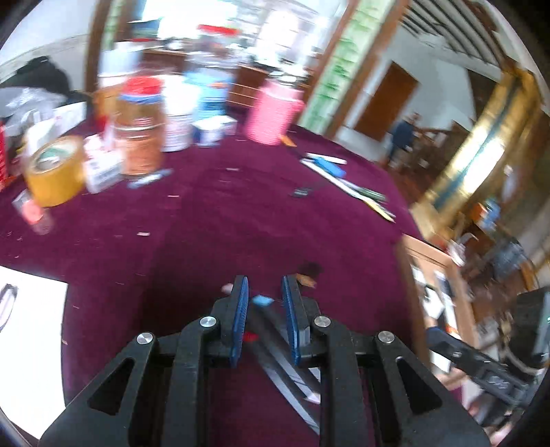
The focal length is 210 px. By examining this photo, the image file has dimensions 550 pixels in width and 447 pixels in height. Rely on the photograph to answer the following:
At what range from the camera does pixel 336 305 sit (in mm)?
242

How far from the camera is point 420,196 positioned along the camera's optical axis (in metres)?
2.359

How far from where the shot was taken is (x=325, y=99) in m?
1.115

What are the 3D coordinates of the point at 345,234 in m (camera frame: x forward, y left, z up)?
(0.342, -0.138, -0.014)

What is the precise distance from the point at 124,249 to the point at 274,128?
364 millimetres

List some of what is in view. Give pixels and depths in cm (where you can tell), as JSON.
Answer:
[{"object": "maroon cloth", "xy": [213, 220], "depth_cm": 26.2}, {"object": "box", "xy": [430, 261], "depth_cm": 37.8}, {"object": "jar", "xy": [141, 138], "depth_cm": 21.8}, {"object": "pink cylinder", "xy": [273, 112], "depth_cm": 38.4}, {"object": "white sheet", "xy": [31, 344]}, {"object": "tape roll", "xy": [55, 172]}]

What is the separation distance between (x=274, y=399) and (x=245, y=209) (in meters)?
0.237

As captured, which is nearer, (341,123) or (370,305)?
(370,305)

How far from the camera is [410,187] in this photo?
2.508 metres

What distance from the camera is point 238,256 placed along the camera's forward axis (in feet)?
0.790

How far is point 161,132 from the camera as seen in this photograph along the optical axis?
245 millimetres

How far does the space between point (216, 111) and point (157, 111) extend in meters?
0.186

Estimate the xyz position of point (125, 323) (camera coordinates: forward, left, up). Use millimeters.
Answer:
(146, 124, -88)

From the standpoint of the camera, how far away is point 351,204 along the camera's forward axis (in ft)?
1.360

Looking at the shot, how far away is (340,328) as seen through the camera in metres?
0.078

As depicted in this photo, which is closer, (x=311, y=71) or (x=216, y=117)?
(x=216, y=117)

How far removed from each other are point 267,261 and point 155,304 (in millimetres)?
138

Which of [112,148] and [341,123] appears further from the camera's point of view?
[341,123]
